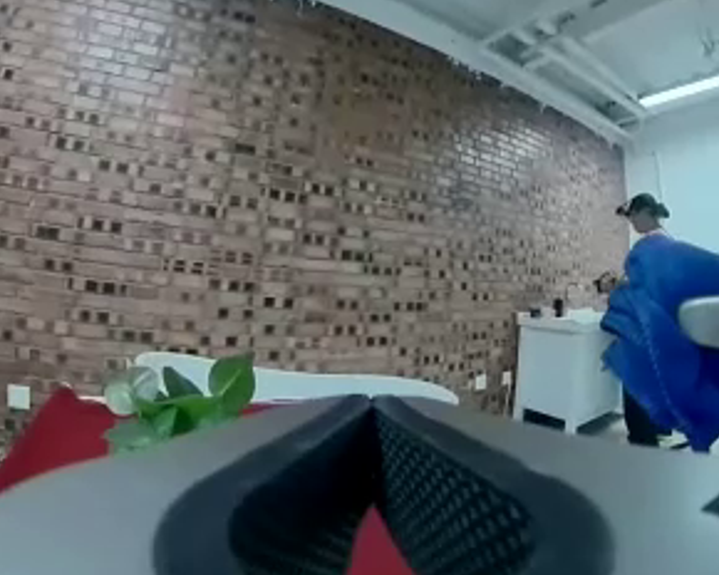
Q: which is deeper pixel (497, 256) or pixel (266, 350)
A: Pixel (497, 256), I'd say.
Q: Which is nearest the camera out of pixel (378, 199) and pixel (531, 360)?
A: Should be pixel (378, 199).
Q: Pixel (147, 167) is how far from the camera?
A: Close to 1.59 m.
Q: Identify whichever of pixel (561, 271) and pixel (283, 167) lies farther from the camera.
A: Farther: pixel (561, 271)
